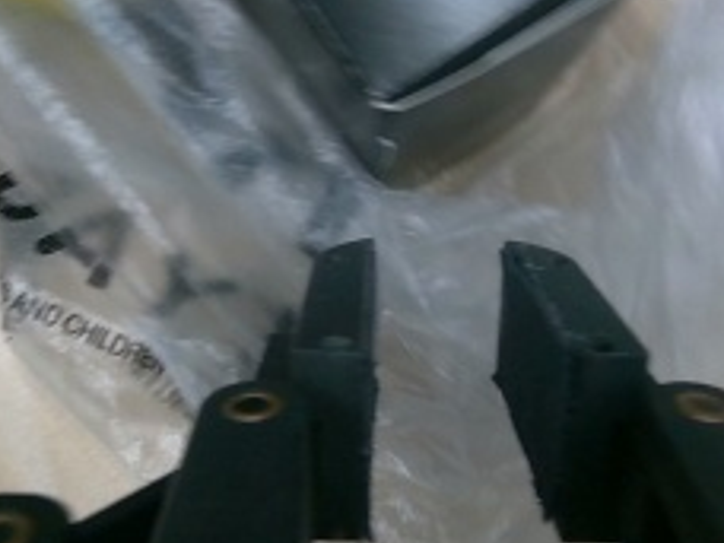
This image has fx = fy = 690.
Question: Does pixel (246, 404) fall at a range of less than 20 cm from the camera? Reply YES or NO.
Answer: YES.

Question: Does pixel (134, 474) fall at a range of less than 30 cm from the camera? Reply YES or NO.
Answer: YES.

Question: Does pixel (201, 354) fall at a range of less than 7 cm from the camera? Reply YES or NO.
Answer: NO.

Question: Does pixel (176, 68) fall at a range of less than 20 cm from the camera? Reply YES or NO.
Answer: YES.

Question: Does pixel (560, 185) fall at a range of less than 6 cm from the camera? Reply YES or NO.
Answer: NO.

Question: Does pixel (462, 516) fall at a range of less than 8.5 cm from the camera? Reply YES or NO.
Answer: NO.

